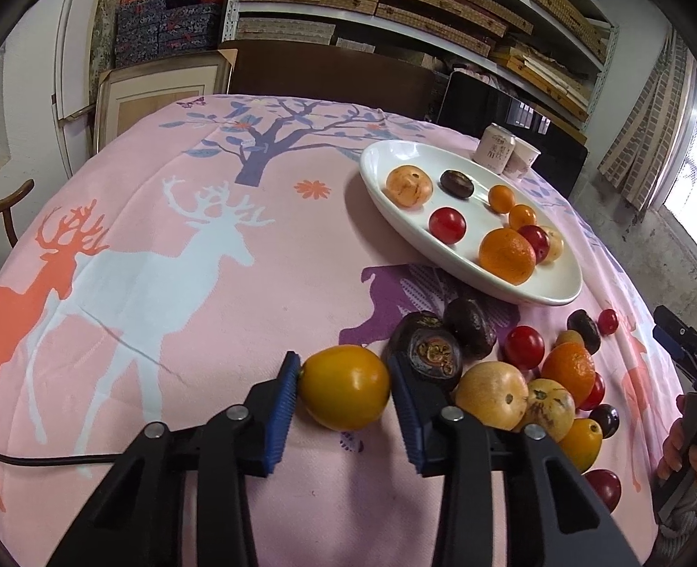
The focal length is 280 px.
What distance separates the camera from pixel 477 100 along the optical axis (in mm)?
920

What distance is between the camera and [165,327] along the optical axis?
4.89 inches

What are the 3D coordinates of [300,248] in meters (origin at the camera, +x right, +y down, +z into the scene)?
(-0.033, -0.024, 0.192)

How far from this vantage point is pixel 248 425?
0.235ft

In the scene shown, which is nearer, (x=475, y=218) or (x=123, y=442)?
(x=123, y=442)

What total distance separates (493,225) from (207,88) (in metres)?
1.11

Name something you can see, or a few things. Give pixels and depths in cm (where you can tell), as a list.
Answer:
- white oval plate (376, 165)
- yellow-orange fruit (346, 387): 9.9 cm

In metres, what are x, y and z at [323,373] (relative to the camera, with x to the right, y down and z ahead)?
(-0.009, 0.034, 0.103)

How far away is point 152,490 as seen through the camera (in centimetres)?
4.0

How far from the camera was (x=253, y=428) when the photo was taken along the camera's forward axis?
0.235 feet

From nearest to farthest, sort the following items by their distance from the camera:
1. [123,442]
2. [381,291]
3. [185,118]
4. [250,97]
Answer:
[123,442] → [381,291] → [185,118] → [250,97]

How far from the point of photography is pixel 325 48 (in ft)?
2.67

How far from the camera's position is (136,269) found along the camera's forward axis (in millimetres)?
140

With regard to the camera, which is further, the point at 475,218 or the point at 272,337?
the point at 475,218

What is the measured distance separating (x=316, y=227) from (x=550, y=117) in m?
1.53

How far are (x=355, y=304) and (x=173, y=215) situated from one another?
0.15 meters

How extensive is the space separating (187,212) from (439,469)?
0.22 m

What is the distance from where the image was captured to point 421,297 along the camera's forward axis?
0.19 meters
